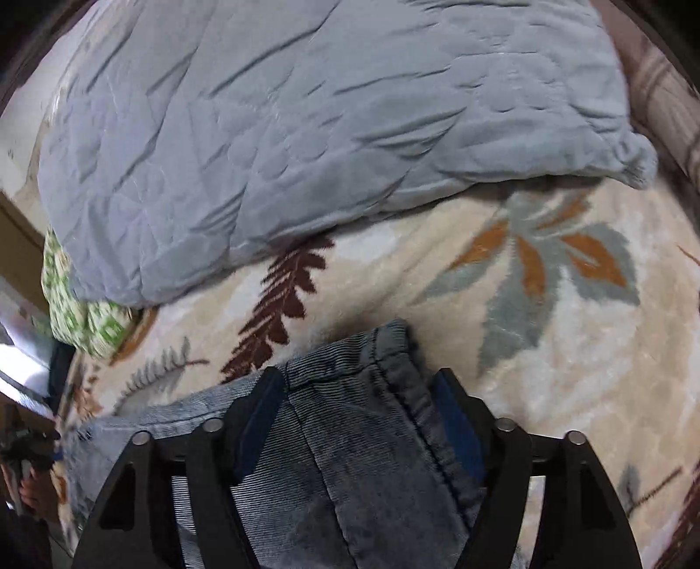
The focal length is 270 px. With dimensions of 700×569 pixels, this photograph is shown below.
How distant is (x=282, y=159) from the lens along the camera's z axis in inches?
5.49

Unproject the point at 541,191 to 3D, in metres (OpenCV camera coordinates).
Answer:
(0.116, -0.067, 0.128)

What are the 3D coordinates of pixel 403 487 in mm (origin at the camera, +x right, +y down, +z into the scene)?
(20, 78, 91)

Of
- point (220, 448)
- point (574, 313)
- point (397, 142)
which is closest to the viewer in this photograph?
point (220, 448)

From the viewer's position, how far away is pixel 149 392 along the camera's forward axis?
7.27 inches

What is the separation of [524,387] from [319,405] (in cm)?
9.4

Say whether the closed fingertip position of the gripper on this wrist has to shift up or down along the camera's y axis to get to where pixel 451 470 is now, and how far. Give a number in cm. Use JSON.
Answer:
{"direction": "down", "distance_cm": 3.3}

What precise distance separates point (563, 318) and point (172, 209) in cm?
25.3

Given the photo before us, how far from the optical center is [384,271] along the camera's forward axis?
5.53 inches

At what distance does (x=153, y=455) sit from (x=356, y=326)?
0.11 metres

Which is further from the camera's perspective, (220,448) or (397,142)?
(397,142)

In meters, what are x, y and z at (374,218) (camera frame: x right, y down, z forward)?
(0.013, -0.051, 0.164)

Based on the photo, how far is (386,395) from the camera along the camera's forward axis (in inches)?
4.60

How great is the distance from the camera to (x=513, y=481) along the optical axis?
4.6 centimetres

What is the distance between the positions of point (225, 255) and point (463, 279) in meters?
0.18

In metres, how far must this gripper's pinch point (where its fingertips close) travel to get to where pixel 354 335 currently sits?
0.02

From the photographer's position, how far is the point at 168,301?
0.790 ft

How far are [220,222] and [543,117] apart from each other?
0.22 m

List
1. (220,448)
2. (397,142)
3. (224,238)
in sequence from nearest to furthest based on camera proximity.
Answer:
1. (220,448)
2. (397,142)
3. (224,238)

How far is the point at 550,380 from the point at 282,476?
0.13 m

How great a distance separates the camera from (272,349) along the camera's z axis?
147mm

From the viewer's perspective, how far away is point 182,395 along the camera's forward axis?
6.41 inches

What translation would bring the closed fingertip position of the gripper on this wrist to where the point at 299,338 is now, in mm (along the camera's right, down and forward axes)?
(-31, -16, 14)

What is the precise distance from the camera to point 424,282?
13.1 centimetres

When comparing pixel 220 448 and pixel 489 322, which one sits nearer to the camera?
pixel 220 448

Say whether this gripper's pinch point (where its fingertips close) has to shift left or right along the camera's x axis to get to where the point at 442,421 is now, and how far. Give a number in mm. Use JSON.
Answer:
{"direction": "right", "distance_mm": 36}

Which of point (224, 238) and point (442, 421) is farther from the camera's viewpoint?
point (224, 238)
